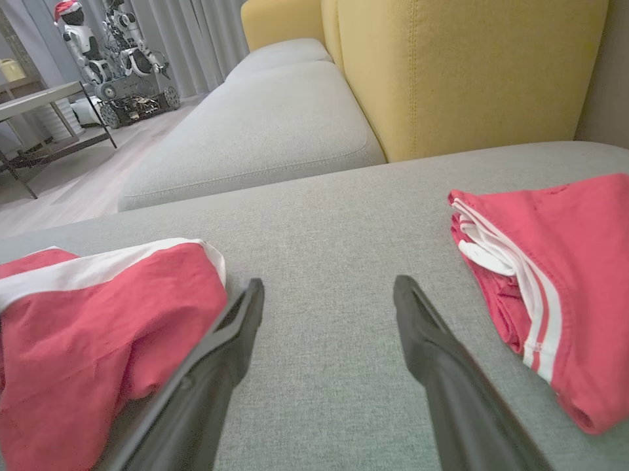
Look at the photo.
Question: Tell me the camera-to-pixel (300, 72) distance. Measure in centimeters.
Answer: 122.2 cm

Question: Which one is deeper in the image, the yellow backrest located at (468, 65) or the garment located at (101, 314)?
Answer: the yellow backrest

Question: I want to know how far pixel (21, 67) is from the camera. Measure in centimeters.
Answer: 261.7 cm

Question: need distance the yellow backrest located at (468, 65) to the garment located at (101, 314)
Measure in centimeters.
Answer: 53.9 cm

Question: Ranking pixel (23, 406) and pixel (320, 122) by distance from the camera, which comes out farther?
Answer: pixel (320, 122)

